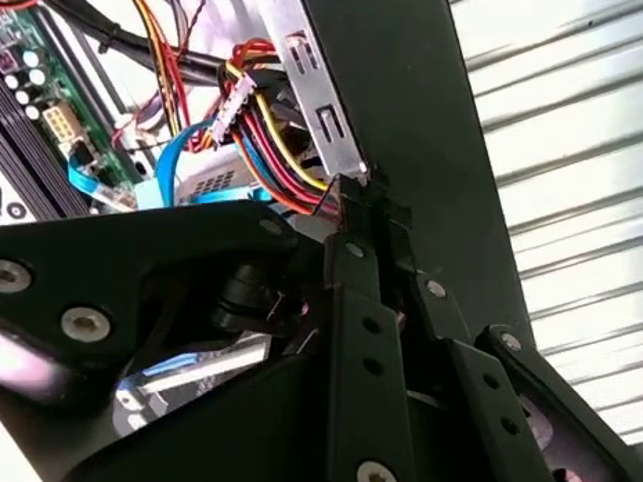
Give the depth of pixel (97, 333) relative to the camera.
a: 7 centimeters
b: 11 centimeters
c: 17 centimeters

a: 7 centimeters

Is it pixel (416, 274) or pixel (575, 366) that's closer to the camera?
a: pixel (575, 366)
b: pixel (416, 274)

b: pixel (416, 274)

From where the camera stands, is pixel (338, 238) or pixel (302, 61) closer?
a: pixel (302, 61)
b: pixel (338, 238)

b: pixel (338, 238)

Compute the depth difference, pixel (325, 160) minus pixel (101, 241).
a: 15 centimeters
b: 9 centimeters
c: 5 centimeters

b: 9 centimeters

